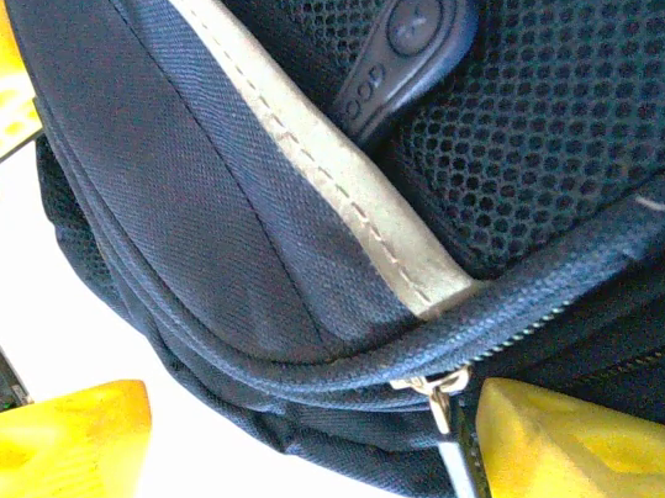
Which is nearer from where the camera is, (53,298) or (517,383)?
(517,383)

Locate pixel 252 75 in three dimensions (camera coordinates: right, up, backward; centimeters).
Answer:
(-1.4, 3.1, -8.4)

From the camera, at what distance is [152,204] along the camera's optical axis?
103mm

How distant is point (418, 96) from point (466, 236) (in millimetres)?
23

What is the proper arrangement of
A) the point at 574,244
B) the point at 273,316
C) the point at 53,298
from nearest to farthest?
the point at 574,244 < the point at 273,316 < the point at 53,298

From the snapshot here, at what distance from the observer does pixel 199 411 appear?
263 mm

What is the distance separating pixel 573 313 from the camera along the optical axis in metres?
0.079

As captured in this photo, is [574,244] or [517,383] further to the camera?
[517,383]

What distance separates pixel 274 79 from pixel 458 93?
0.031 meters

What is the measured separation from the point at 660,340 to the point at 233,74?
82mm

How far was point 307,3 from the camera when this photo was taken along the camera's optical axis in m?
0.090

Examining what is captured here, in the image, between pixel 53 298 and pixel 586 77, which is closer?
pixel 586 77

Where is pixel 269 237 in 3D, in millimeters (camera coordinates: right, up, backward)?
(-12, 2, -89)

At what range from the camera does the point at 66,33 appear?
0.382 feet

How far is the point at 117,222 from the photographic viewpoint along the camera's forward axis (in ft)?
0.354

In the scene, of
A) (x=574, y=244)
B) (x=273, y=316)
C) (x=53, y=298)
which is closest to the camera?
(x=574, y=244)

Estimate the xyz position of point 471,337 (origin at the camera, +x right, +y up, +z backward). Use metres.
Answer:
(0.020, -0.012, -0.070)

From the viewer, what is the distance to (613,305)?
0.247 feet

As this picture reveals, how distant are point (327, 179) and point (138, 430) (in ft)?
0.192

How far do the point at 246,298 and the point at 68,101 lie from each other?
71 mm

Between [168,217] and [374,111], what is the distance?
0.165 ft

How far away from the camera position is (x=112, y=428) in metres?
0.078

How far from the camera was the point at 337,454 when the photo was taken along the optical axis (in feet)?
0.385
